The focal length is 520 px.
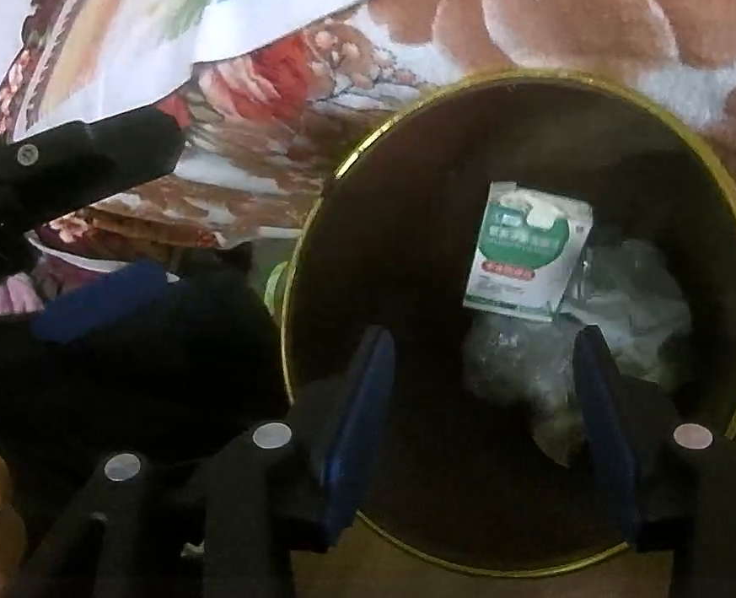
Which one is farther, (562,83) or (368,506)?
(368,506)

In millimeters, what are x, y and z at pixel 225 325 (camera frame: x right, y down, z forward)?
(-109, 23, 388)

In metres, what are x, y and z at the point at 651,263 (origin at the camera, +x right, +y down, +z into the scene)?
(0.205, -0.021, 0.338)

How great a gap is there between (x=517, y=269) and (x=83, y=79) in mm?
476

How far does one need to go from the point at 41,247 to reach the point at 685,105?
89.2cm

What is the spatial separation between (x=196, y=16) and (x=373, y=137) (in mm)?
197

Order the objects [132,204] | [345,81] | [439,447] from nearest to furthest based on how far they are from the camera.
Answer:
[345,81] → [439,447] → [132,204]

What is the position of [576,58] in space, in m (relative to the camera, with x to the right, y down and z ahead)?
(0.095, -0.111, 0.208)

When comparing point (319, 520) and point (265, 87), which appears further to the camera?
point (265, 87)

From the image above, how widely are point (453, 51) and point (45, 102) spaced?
57.4cm

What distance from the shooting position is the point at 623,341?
0.34 m

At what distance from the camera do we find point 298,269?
297 mm

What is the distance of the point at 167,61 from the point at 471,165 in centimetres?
25.4

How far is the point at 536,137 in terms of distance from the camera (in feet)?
0.89

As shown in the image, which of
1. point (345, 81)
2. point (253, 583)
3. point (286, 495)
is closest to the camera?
point (253, 583)

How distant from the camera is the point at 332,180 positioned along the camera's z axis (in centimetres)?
28.9

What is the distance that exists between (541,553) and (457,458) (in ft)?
0.46

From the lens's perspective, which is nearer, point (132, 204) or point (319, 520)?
point (319, 520)

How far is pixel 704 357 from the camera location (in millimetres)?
284

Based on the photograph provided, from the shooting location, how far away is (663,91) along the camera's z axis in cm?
20.2

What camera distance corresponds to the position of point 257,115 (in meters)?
0.34

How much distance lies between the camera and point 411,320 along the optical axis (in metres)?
0.38

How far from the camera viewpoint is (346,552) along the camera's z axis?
12.12 inches
